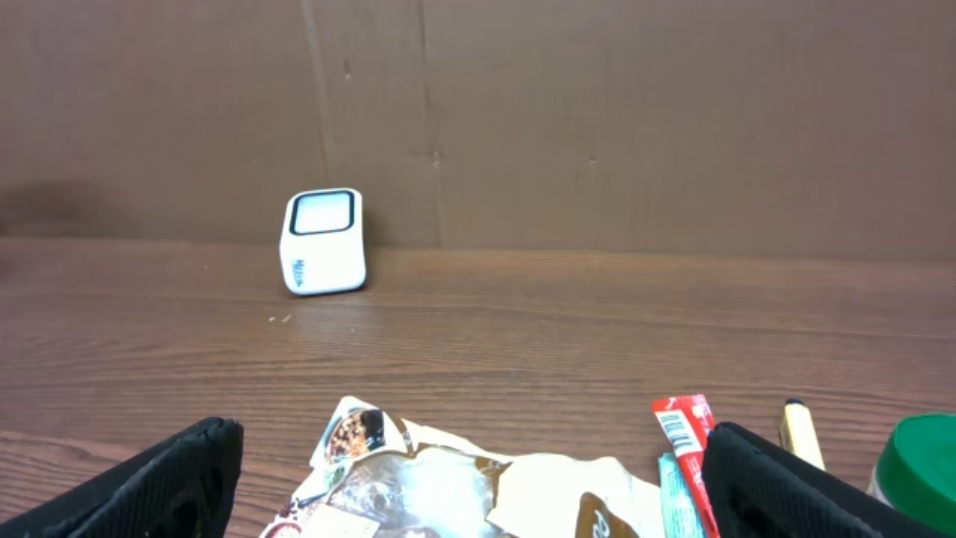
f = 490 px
the white barcode scanner grip opening: 9 cm
distance camera to the red stick packet: 30 cm
Euclidean the white barcode scanner at 320,244–the green-lidded jar at 914,471: 49 cm
measured depth of the green-lidded jar: 20 cm
